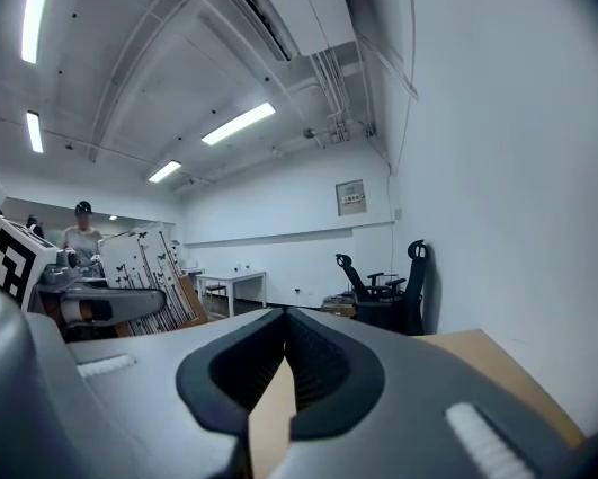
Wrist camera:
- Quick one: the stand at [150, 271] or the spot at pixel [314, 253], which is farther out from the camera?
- The spot at pixel [314, 253].
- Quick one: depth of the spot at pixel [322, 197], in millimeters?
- Around 2639 millimeters.
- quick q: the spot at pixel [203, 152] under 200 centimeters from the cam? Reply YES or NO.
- NO.
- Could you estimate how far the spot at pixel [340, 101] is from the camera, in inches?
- Around 69.2 inches.
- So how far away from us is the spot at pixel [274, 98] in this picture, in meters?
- Around 1.779 meters.
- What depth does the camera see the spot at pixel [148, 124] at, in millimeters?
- Around 1785 millimeters.
